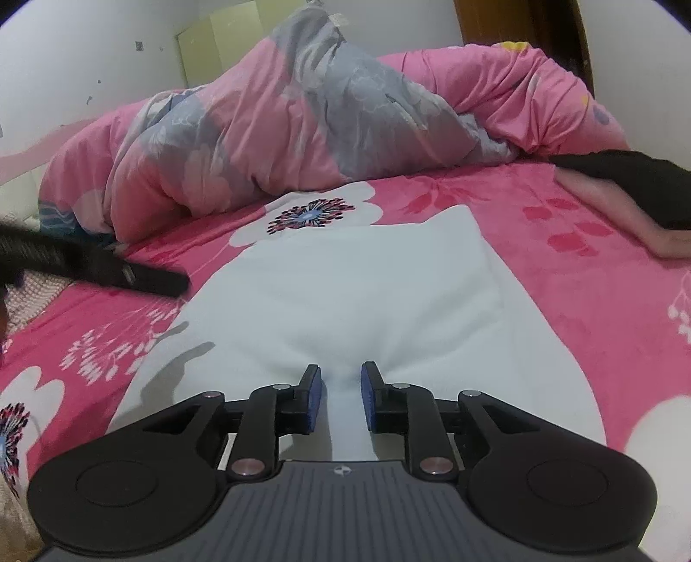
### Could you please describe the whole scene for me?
A black two-fingered gripper faces a white cloth spread on a bed with a pink sheet patterned with white flowers. Behind the cloth is a heap of pink and grey bedding, and a dark object enters the view from the left. Pale walls and a brown wooden surface are visible in the background.

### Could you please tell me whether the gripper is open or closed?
The gripper is open, with a gap between its two fingers.

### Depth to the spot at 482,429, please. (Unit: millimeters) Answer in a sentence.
The depth of the spot at 482,429 is 67 mm.

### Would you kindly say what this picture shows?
The picture shows a white cloth lying on a pink floral bed, with a black gripper in the foreground and bunched-up bedding behind.

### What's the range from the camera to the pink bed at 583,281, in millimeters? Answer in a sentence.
The scene depth at the pink bed at 583,281 is 209 mm.

